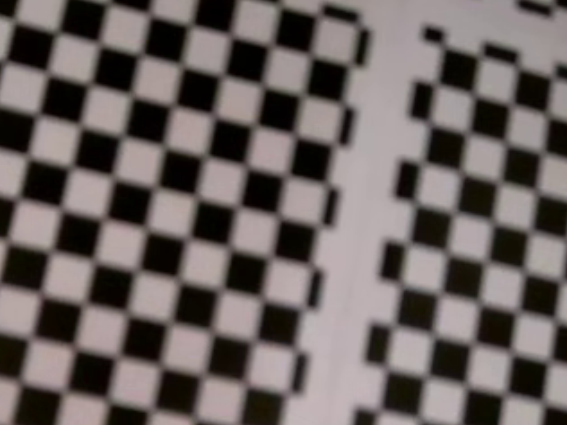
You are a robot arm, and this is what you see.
| depth to point <490, 216> (cm) | 11 |
| estimated depth of point <72, 246> (cm) | 9 |
| point <318, 402> z-depth (cm) | 9 |
| distance from camera to point <327, 196> (cm) | 10 |
